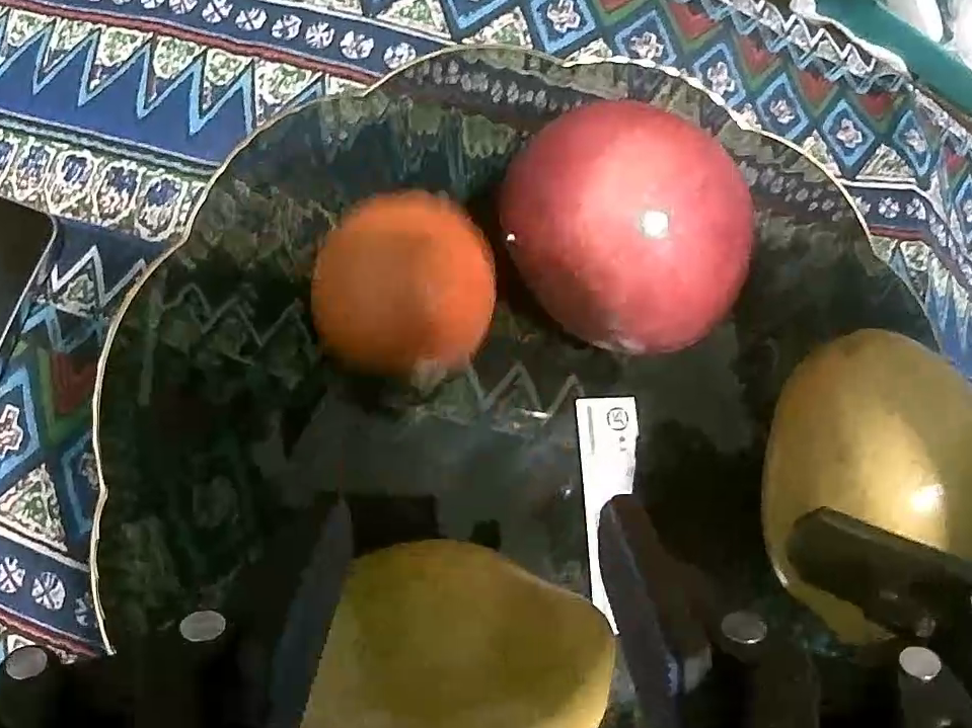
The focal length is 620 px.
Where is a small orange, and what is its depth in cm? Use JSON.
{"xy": [402, 288], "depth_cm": 14.9}
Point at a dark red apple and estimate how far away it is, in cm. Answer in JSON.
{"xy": [627, 219], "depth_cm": 13.8}
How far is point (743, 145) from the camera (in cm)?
18.0
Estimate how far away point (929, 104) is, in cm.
25.0
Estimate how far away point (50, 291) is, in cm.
16.6
